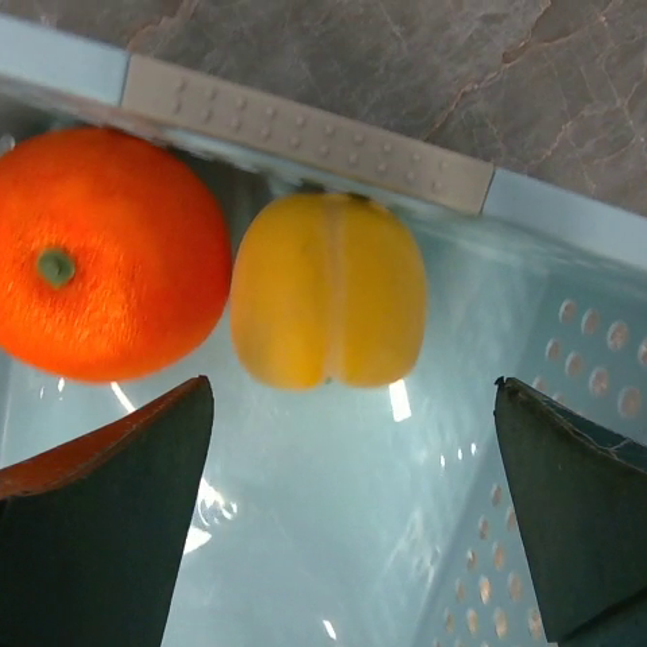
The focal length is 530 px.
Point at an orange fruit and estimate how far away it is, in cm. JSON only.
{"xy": [93, 262], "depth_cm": 14.0}
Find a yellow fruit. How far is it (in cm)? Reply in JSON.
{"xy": [329, 282], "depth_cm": 14.5}
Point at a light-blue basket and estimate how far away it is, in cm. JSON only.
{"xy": [336, 533], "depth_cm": 22.4}
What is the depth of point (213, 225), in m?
0.162
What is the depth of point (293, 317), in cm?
14.5
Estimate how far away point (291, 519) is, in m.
0.222
